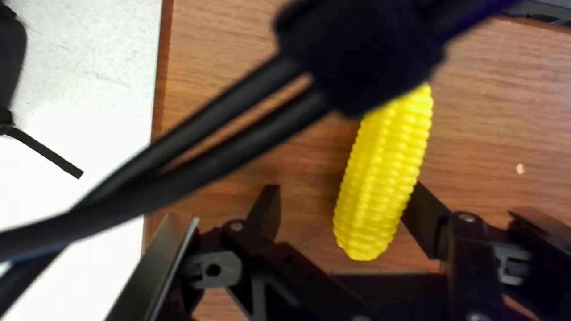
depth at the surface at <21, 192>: 37.0 in
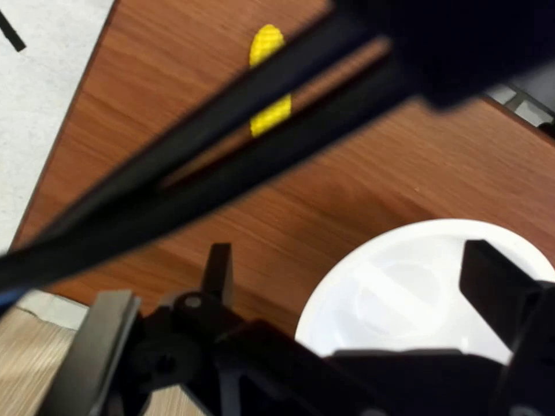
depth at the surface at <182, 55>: 12.9 in
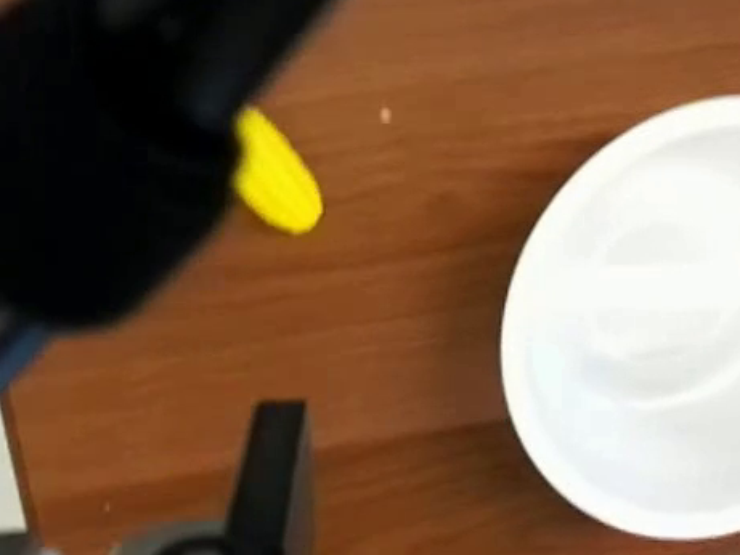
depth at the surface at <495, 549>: 24.1 in
